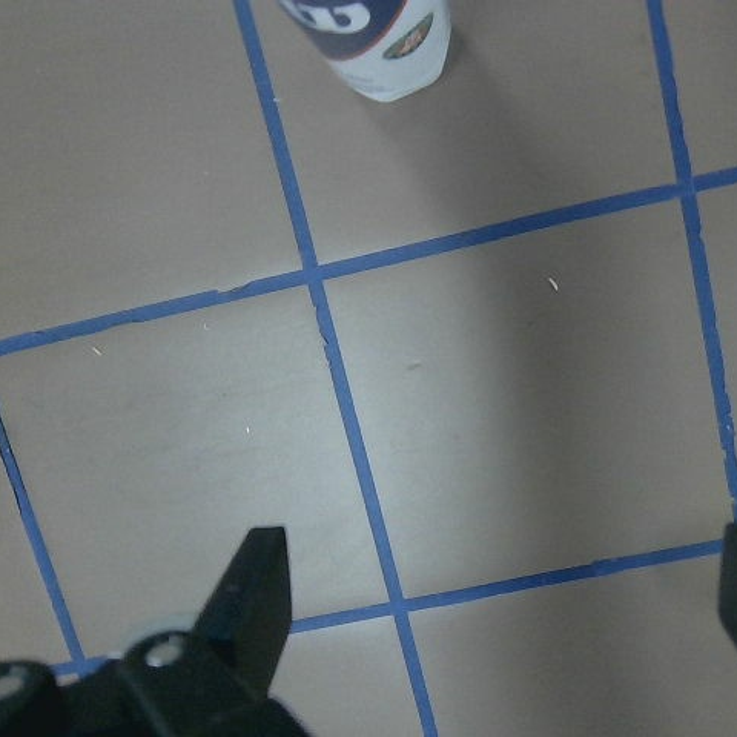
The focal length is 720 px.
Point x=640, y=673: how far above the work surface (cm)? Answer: It's 0.0 cm up.
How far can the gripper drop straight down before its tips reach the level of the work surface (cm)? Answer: I'd estimate 31.1 cm.
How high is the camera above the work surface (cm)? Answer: It's 46.1 cm up.
